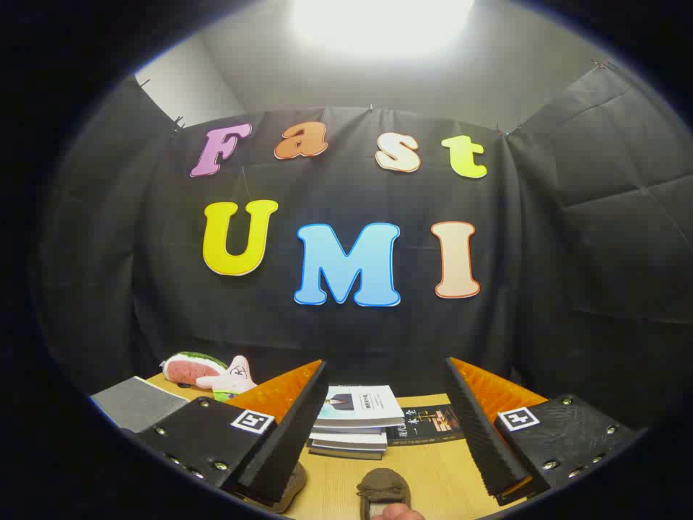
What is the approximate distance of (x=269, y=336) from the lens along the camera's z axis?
2.522 feet

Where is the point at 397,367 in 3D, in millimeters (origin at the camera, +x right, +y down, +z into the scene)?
(163, 426, 728)

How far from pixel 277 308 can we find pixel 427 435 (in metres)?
0.639

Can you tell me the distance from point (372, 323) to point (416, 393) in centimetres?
35.4

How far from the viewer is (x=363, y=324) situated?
76.0 centimetres

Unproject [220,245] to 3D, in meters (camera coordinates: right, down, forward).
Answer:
(-0.496, -0.069, 0.833)

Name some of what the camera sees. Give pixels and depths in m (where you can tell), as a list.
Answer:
- brown shoe [382,490]
- wooden table [437,473]
- dark book [426,426]: 0.425 m
- pink star [232,377]: 0.558 m
- watermelon slice [191,367]

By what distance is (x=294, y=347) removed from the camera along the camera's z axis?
0.759 metres

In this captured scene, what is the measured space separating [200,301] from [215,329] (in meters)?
0.138

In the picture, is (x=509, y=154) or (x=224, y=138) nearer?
(x=509, y=154)

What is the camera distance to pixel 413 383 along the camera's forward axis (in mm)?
713

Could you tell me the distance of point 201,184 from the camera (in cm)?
88.3

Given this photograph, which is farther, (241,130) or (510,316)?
(241,130)

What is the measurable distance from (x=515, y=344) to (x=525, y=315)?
143mm

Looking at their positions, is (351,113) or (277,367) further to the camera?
(351,113)

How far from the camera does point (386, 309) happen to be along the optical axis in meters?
0.763

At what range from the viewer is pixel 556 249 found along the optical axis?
0.563 metres

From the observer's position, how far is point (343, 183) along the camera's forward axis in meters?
0.842
